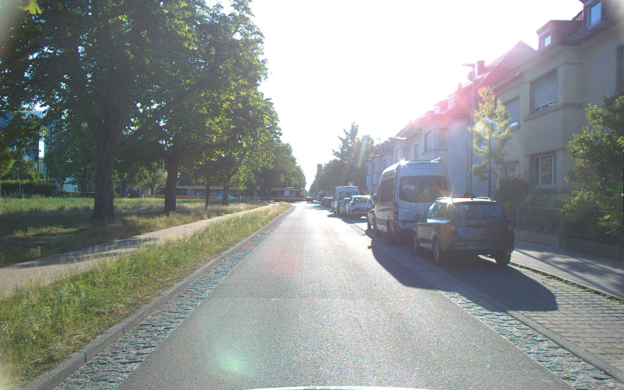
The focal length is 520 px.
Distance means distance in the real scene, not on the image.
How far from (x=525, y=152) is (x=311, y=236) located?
10374mm

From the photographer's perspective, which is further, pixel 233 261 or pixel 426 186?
pixel 426 186

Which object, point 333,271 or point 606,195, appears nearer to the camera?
point 333,271

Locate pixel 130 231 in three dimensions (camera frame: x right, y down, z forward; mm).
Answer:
(-6441, 1303, 18129)

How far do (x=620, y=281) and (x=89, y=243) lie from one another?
40.6ft

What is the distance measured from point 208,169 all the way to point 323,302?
32930 millimetres

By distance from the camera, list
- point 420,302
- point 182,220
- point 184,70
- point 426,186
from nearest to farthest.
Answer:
point 420,302 → point 184,70 → point 426,186 → point 182,220

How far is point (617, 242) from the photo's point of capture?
491 inches

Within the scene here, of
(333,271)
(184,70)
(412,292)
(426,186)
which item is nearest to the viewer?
(412,292)

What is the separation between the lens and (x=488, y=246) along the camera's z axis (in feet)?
36.8

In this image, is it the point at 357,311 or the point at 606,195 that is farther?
the point at 606,195

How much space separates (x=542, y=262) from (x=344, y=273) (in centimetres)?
465

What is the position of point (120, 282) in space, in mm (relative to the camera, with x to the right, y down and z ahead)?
(-3096, 1361, 8263)

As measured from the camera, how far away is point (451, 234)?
11.4 metres

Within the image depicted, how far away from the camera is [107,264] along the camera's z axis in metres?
8.92

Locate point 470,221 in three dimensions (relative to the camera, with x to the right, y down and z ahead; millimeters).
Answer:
(3293, 606, 11292)

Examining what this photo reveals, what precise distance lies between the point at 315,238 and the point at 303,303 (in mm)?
12121

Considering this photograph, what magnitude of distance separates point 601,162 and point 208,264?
10108 millimetres

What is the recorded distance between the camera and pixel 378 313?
675 cm

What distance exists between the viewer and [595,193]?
13.8 meters

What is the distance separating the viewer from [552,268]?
10.6 metres

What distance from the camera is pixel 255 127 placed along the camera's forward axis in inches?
1135

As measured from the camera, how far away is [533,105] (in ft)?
74.7
